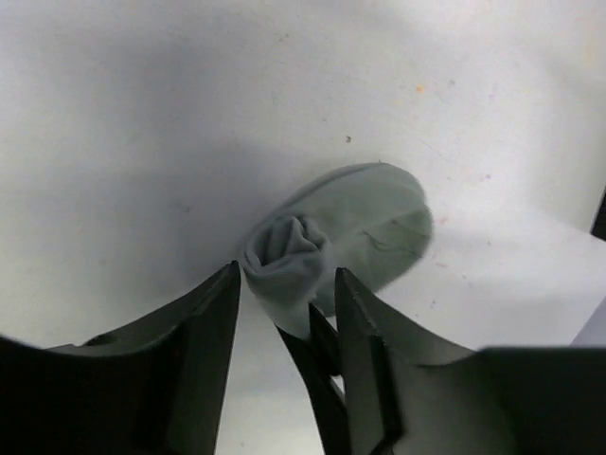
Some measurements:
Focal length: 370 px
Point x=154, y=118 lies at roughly 12.1 cm from the camera.
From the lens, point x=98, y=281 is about 13.8 cm away.
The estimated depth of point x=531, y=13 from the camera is 18.7 cm.
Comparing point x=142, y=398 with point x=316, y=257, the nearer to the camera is point x=142, y=398.
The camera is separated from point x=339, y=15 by 13.6 cm.
